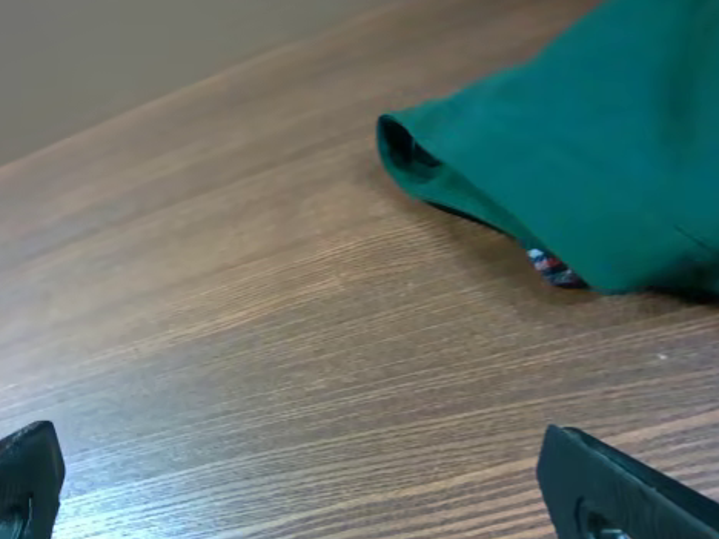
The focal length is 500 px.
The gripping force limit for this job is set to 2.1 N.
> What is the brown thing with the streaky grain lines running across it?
A wood-grain surface, perhaps a tabletop
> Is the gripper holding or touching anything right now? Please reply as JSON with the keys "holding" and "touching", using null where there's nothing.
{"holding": null, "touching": null}
> Compared with the spot at pixel <655, 162>, is the spot at <103, 333> farther from the camera? (Y/N)
Y
> Find the distance between the spot at <552, 475> and the camera.
The estimated depth of the spot at <552, 475> from the camera is 3.8 inches.
> The spot at <251, 33> and the spot at <438, 370>: which one is nearer to the camera?
Between the spot at <251, 33> and the spot at <438, 370>, the lens is nearest to the spot at <438, 370>.
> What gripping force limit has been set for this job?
The gripping force limit is set to 2.1 N.
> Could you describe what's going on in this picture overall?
A piece of green fabric lies on a brown wood-grain surface, reaching in from the right side of the view, with a bit of patterned material peeking out from under it. Two dark gripper fingers show at the bottom corners, open and apart. A plain greyish area fills the top left beyond the surface's edge.
